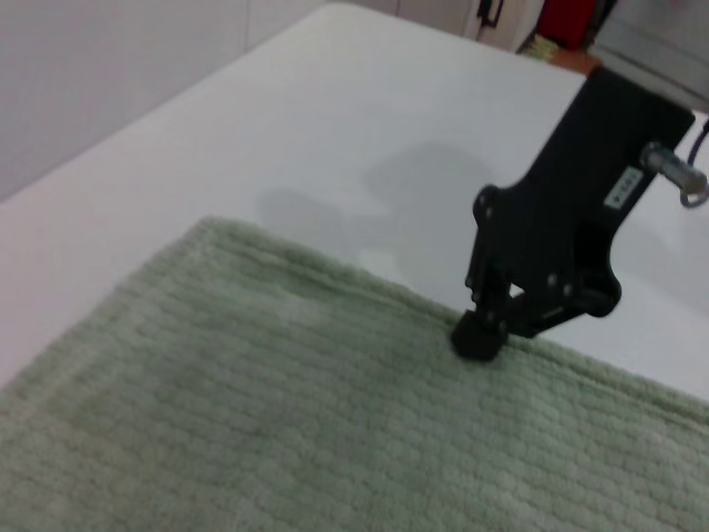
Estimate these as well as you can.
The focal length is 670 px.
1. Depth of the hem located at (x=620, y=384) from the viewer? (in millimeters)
324 millimeters
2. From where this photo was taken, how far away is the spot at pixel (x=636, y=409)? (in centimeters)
31.6 centimeters
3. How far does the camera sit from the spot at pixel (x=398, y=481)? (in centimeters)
27.1 centimeters
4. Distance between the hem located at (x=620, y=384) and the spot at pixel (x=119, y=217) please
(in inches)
10.7 inches
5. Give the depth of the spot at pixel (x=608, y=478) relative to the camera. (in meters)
0.287 meters
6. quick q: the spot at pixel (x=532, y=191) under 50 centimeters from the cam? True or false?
true
